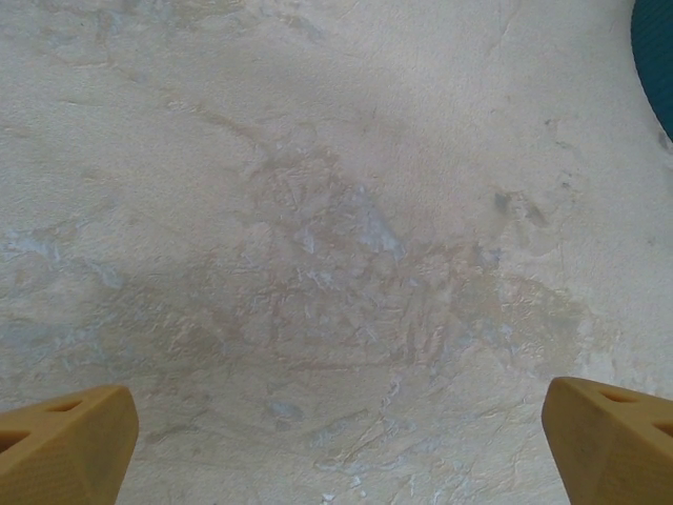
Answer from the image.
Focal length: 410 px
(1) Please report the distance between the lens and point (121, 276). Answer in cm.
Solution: Around 13.8 cm.
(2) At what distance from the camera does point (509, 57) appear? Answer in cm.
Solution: Around 22.1 cm.
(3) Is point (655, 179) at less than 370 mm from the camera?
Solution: Yes.
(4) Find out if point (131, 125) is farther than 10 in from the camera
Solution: No.
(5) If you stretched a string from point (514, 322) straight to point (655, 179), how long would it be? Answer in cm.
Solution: Around 13.6 cm.
